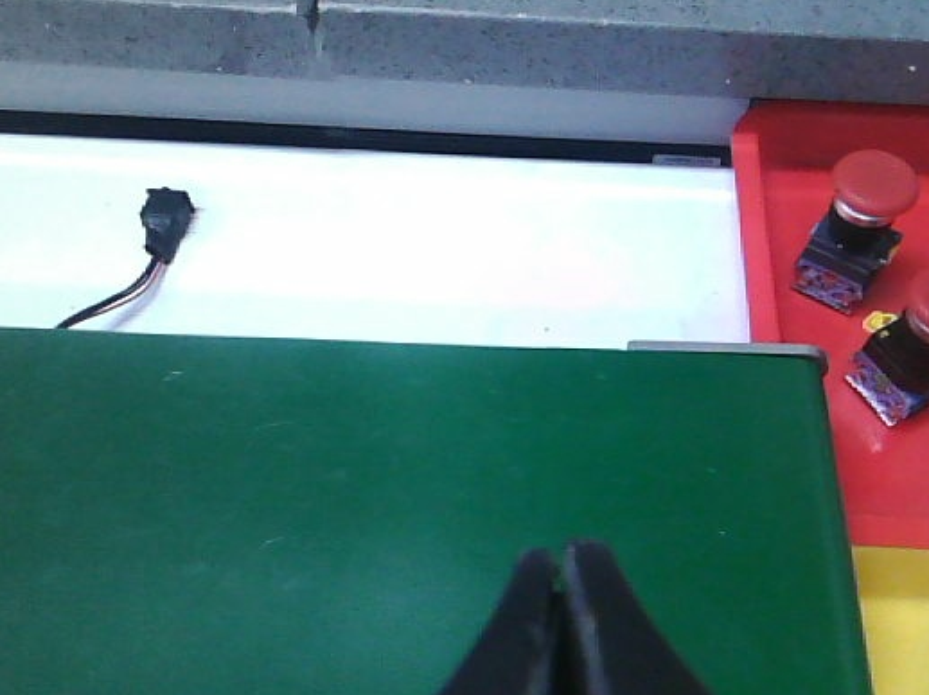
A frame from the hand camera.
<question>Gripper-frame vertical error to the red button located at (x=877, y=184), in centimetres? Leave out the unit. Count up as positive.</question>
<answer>+1.3</answer>
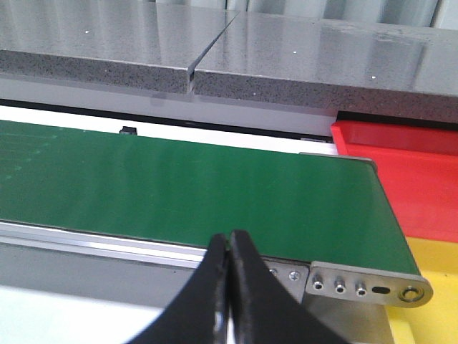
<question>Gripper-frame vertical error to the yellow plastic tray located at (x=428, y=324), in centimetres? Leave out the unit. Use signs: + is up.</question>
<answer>-14.8</answer>
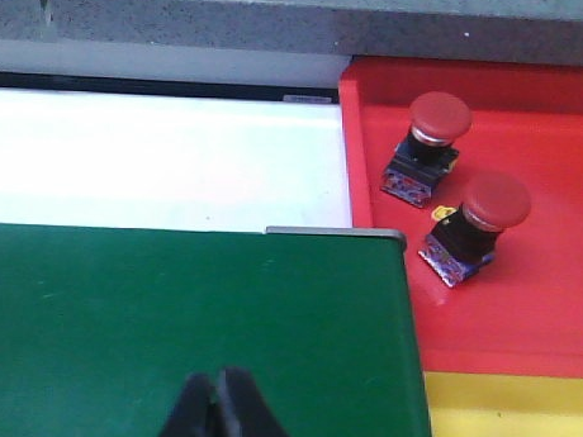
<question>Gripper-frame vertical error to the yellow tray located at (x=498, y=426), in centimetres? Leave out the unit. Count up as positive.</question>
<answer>-15.0</answer>
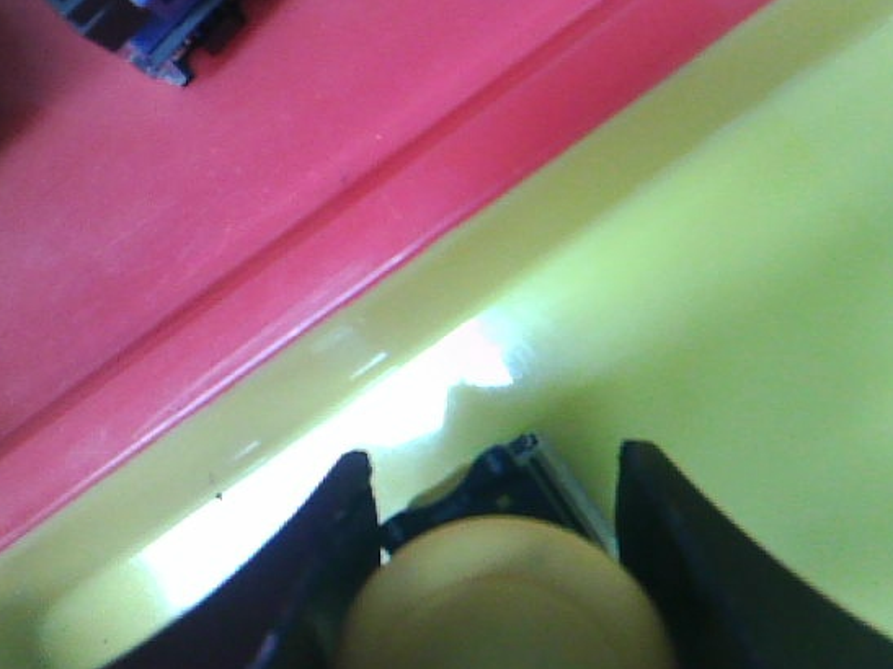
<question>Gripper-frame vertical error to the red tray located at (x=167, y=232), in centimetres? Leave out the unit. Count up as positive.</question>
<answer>+2.2</answer>
